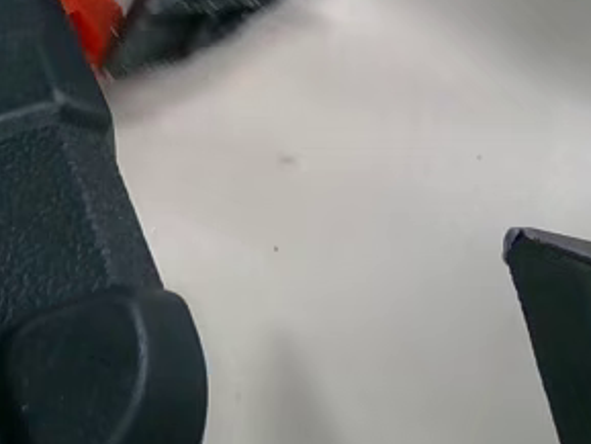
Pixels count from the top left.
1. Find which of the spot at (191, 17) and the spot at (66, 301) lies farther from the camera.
the spot at (191, 17)
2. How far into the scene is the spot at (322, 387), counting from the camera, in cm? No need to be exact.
approximately 16 cm
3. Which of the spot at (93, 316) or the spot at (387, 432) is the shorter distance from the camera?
the spot at (93, 316)
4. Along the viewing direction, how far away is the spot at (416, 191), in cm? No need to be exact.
approximately 20 cm
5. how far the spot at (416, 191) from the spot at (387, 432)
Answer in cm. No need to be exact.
approximately 6 cm
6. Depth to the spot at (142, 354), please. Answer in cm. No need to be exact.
approximately 10 cm
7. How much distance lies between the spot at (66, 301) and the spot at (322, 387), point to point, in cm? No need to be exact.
approximately 7 cm
